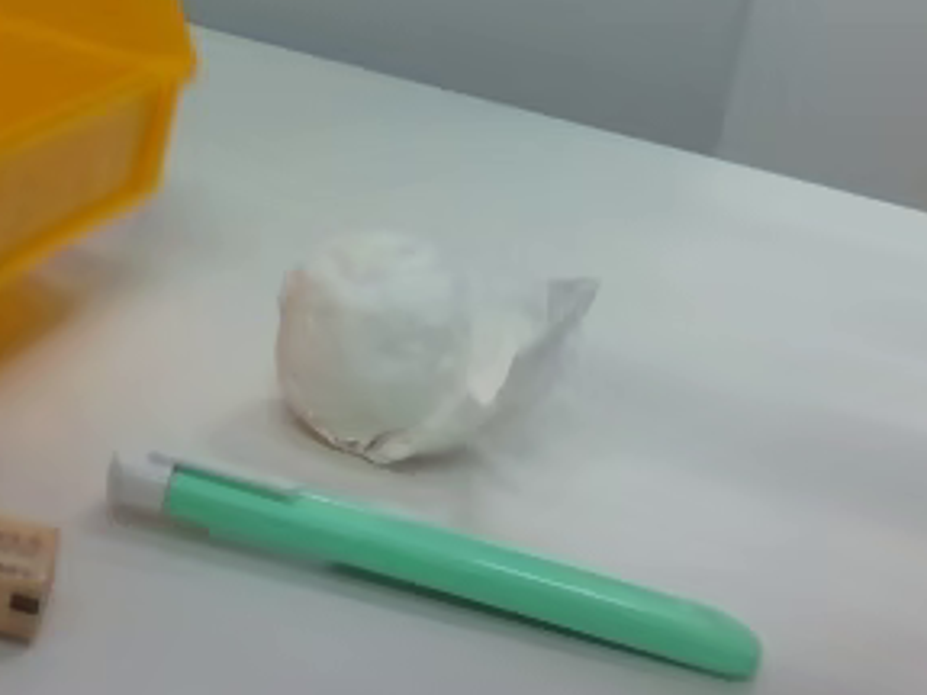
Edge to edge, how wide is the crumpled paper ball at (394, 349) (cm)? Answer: around 5.6 cm
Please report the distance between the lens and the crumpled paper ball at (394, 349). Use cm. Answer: around 41.9 cm
